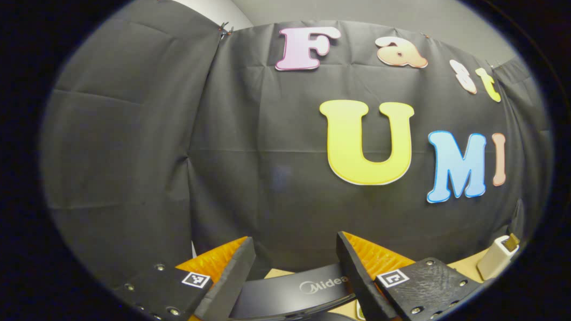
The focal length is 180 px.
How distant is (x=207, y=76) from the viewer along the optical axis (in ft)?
2.262

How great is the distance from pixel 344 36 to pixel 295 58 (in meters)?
0.286

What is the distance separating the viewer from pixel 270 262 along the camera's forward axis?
0.584m

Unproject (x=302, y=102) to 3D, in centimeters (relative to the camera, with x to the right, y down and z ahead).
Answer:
(5.9, -23.8, 58.6)

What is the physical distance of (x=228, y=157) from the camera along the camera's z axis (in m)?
0.614

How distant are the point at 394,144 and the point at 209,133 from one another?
0.685 m

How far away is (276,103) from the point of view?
0.611m

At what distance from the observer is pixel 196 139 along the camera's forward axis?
2.108 feet

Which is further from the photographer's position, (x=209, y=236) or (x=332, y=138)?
(x=209, y=236)

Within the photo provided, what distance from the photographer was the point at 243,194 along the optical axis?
60.6 cm

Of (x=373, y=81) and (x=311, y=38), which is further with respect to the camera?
(x=311, y=38)

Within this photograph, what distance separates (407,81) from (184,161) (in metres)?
0.959

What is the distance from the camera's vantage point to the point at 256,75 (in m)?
0.651

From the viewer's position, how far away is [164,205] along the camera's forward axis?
50.9cm

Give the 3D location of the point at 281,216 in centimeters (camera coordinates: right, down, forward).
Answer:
(-1.7, 22.2, 57.3)

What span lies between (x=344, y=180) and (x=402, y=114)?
0.336 m
